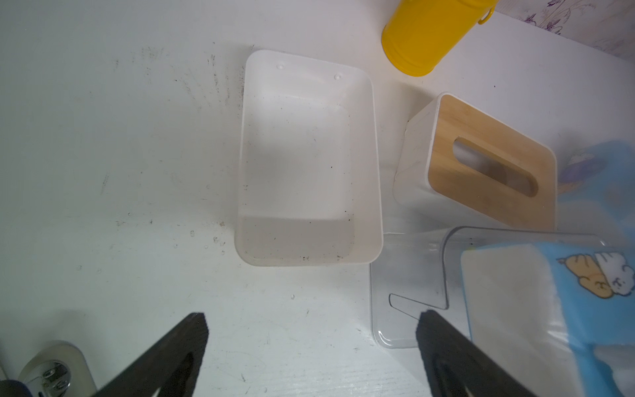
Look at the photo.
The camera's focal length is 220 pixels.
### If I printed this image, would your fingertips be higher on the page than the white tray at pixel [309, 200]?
No.

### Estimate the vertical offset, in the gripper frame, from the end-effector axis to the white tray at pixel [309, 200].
3cm down.

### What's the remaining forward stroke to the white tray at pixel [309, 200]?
16cm.

